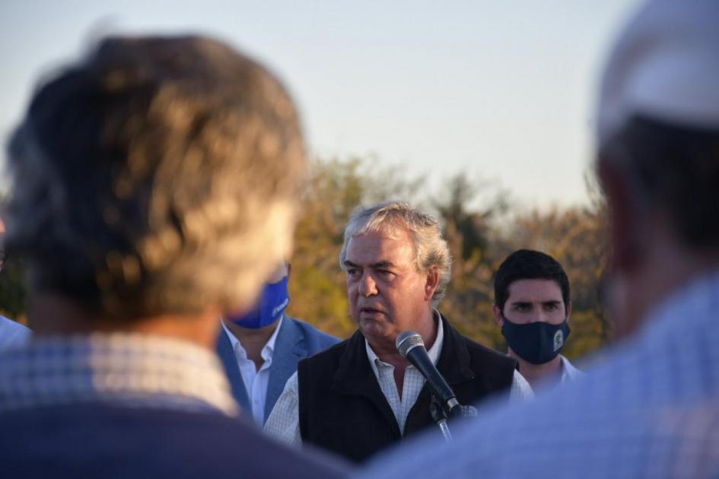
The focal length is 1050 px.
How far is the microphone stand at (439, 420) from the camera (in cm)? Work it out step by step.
Edge pixels: (430, 396), (451, 437)
Real span across the line of sight ~ 19.6 cm
Span in the image = sqrt((451 - 430)**2 + (437 - 396)**2) = 46 px
Distance from the camera = focal length * real span / span in the image = 1050 * 19.6 / 46 = 447.4 cm
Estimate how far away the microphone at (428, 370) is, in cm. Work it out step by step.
Edge pixels: (402, 332), (452, 417)
Real span across the line of sight ~ 45.1 cm
Span in the image = sqrt((452 - 402)**2 + (417 - 332)**2) = 99 px
Distance from the camera = focal length * real span / span in the image = 1050 * 45.1 / 99 = 478.3 cm
